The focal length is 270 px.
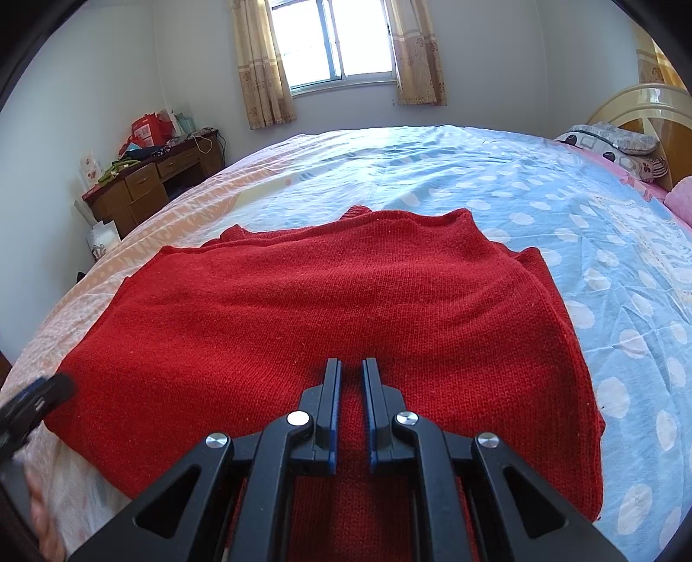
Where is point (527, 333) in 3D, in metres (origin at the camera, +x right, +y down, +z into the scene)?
(0.080, 0.015, 0.098)

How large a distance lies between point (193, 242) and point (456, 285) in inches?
13.05

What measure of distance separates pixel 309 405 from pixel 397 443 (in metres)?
0.034

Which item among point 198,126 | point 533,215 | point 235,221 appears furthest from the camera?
point 198,126

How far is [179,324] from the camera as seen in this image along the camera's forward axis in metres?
0.154

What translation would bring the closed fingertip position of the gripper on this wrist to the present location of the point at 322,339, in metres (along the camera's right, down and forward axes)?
(-0.014, -0.016, 0.006)

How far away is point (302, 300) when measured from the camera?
15.9cm

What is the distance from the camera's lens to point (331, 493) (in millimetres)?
80

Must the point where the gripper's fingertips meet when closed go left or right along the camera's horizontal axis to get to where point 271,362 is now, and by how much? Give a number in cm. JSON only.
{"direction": "left", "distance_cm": 3.9}

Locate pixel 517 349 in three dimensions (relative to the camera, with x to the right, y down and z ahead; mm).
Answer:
(74, 22, 97)

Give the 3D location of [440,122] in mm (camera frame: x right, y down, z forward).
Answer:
(707, -1337, 1605)

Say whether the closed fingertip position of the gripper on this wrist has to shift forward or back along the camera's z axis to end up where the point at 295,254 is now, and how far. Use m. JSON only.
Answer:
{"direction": "forward", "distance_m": 0.080}

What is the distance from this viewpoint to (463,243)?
18.6cm

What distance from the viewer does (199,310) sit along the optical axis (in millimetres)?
161

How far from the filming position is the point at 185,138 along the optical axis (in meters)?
1.593

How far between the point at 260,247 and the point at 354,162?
35.2cm

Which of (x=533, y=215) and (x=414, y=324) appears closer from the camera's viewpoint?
(x=414, y=324)

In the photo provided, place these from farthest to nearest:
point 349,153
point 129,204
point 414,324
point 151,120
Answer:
1. point 151,120
2. point 129,204
3. point 349,153
4. point 414,324

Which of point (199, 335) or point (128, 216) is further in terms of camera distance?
point (128, 216)

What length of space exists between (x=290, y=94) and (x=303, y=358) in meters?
2.236

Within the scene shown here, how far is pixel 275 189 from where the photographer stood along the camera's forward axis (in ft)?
1.391

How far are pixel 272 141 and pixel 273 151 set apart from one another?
131.5cm

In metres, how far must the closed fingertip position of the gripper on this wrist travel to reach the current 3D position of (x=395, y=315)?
0.037

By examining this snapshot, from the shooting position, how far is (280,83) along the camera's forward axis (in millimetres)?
1531

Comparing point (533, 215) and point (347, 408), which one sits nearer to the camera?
point (347, 408)

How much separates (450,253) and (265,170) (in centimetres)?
50.4

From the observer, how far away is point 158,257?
257 mm
